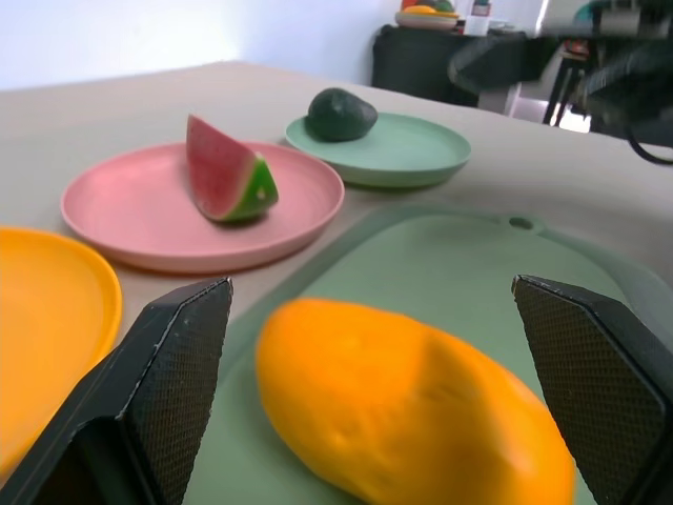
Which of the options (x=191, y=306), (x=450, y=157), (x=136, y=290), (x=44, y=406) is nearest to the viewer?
(x=191, y=306)

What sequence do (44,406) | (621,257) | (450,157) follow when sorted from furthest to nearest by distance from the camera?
(450,157)
(621,257)
(44,406)

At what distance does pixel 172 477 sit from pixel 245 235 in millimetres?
221

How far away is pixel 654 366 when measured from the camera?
61 mm

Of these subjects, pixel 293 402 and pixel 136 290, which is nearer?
pixel 293 402

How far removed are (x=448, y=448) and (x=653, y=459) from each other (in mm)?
50

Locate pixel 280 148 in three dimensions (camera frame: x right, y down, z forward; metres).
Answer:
(-0.051, -0.094, 0.369)

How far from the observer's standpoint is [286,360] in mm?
128

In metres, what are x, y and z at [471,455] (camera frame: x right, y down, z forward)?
(0.032, 0.048, 0.099)

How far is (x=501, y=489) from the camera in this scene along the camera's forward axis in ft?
0.306

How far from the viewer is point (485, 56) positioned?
0.216 m

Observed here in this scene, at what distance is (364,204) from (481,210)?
0.317 ft

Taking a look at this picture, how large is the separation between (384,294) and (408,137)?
11.56 inches

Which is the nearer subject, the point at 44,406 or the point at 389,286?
the point at 44,406

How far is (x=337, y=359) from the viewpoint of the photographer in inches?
4.85

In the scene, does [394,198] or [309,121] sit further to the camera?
[309,121]

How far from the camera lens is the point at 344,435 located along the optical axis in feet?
0.362

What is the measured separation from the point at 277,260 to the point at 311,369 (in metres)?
0.144

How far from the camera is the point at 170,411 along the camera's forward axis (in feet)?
0.218

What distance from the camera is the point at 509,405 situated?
105 millimetres

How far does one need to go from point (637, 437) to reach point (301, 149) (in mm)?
389

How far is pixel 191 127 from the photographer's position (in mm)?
319

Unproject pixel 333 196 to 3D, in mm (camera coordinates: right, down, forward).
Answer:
(-3, -44, 312)
